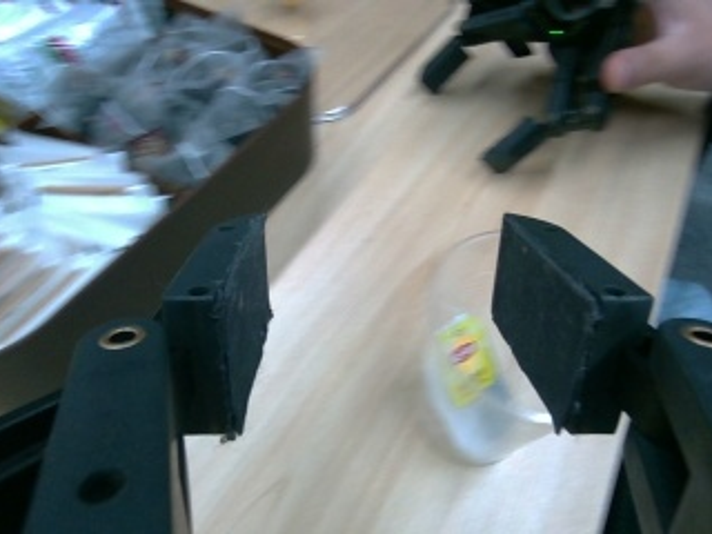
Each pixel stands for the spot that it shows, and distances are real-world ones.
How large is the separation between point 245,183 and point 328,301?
0.08 m

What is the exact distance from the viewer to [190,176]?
23.9cm

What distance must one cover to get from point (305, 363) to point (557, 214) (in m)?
0.18

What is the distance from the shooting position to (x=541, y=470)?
0.22 m

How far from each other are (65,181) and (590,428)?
0.818 ft

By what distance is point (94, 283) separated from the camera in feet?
0.64

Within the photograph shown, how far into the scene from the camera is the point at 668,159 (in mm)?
342

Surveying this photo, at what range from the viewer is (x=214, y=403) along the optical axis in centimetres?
8.2

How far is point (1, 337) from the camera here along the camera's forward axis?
18.7 cm

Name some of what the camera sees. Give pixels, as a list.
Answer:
- yellow tea-bag tag (463, 359)

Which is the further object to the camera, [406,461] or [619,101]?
[619,101]

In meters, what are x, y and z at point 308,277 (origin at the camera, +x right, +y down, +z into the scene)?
(-0.027, 0.006, 0.272)

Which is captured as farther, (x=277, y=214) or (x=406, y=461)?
(x=277, y=214)

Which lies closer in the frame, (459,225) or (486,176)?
(459,225)

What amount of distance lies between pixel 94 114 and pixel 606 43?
0.961ft

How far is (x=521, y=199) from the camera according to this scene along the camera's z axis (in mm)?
313

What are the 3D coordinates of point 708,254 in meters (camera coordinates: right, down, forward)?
(0.793, -0.027, 1.088)

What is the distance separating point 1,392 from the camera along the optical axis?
0.627 ft
